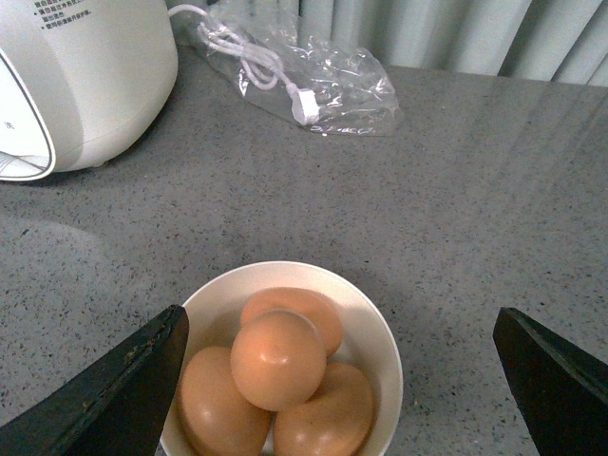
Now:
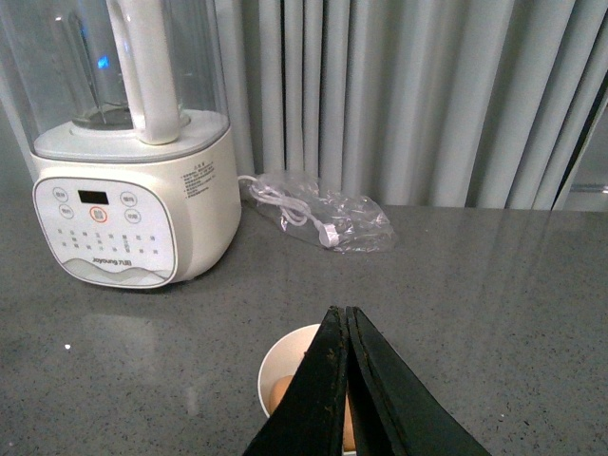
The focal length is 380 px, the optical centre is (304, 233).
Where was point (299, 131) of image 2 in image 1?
out of view
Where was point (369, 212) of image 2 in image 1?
[366, 74]
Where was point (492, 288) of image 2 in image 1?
[525, 199]
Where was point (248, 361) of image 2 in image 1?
[167, 301]
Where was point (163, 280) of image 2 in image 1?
[41, 171]
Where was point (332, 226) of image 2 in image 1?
[310, 93]
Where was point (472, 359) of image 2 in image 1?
[490, 309]
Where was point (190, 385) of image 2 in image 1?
[76, 338]
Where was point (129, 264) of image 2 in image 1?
out of view
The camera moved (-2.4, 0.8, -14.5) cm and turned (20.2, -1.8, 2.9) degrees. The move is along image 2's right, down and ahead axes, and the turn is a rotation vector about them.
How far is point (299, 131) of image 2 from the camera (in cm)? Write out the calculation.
Same point in image 1: out of view, so can't triangulate
Estimated depth: about 59.9 cm
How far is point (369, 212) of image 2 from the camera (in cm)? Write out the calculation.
Same point in image 1: (366, 74)
Lens distortion: small
With the camera's turn undone = (366, 74) rotated by (-20.2, 1.8, -2.9) degrees = (369, 213)
Shift in y = 213 - 212 = 1 px, too small to triangulate
Estimated depth: about 54.0 cm
